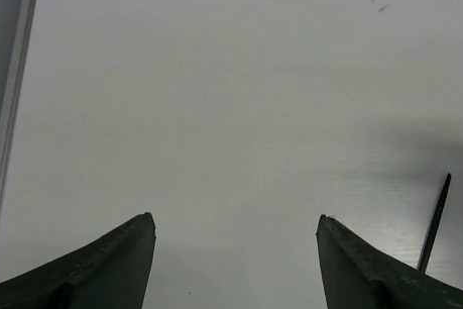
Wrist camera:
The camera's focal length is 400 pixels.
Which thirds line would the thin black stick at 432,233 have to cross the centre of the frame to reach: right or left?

left

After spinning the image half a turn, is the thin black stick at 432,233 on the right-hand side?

no

